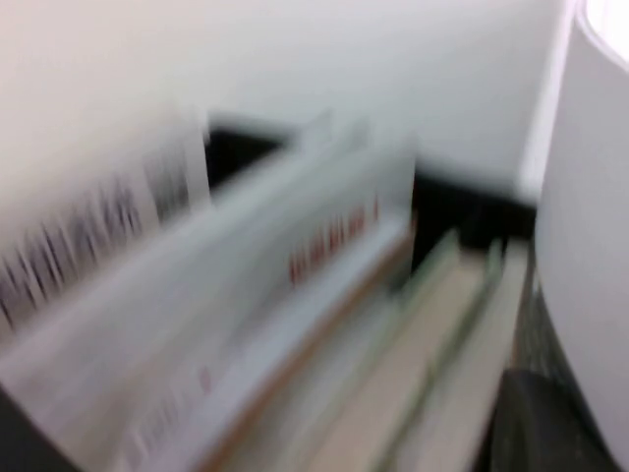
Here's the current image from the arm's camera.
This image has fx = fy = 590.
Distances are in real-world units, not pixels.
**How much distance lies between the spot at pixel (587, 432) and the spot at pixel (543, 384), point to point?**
14 mm.

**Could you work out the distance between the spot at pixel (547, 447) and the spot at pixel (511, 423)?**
17 mm.

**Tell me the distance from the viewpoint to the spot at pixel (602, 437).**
95 mm.

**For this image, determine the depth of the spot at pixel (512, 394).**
101 mm.

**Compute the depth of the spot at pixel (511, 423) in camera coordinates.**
98 mm.

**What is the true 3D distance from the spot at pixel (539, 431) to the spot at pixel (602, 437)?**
17 mm.

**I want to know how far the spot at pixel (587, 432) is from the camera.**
87 mm.

